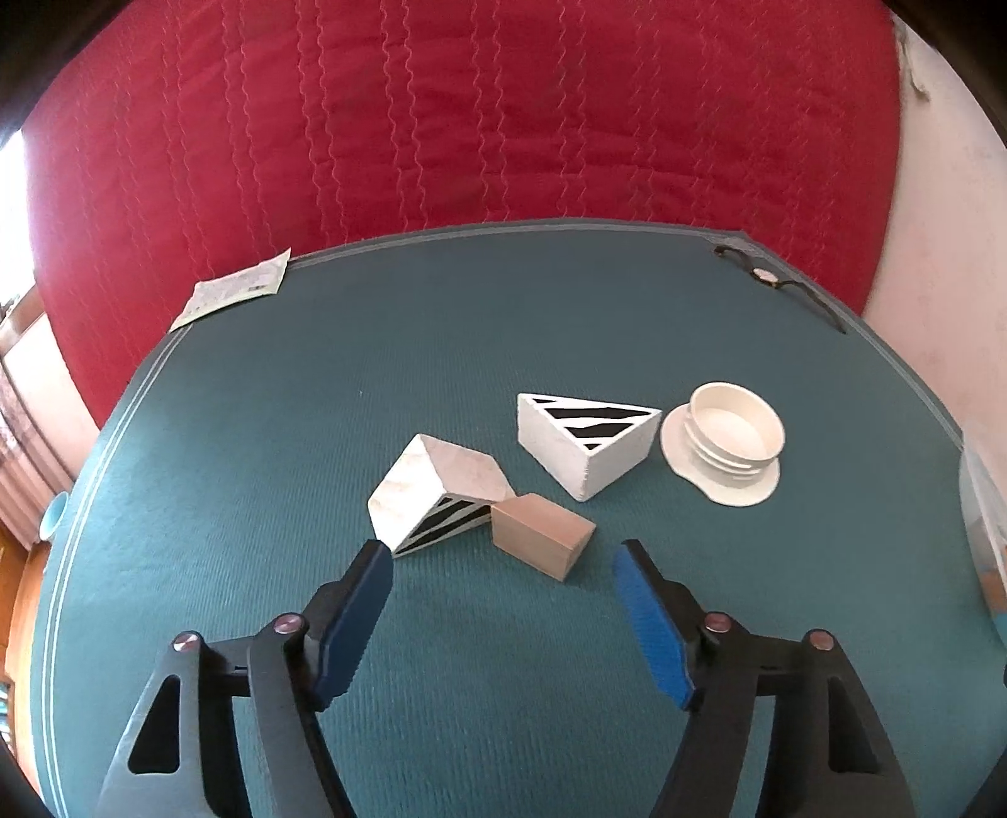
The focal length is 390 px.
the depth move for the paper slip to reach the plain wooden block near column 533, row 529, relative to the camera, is closer
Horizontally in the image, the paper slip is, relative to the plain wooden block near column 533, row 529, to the left.
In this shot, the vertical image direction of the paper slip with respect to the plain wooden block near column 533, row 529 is up.
